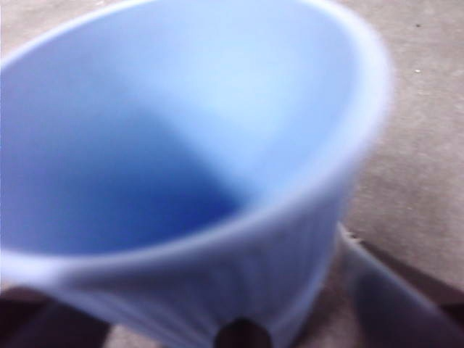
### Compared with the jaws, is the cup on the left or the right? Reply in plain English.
Left, judging by the image.

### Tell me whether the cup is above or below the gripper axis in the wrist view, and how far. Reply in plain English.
Target offset 41 millimetres up.

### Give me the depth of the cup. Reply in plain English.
Around 120 millimetres.

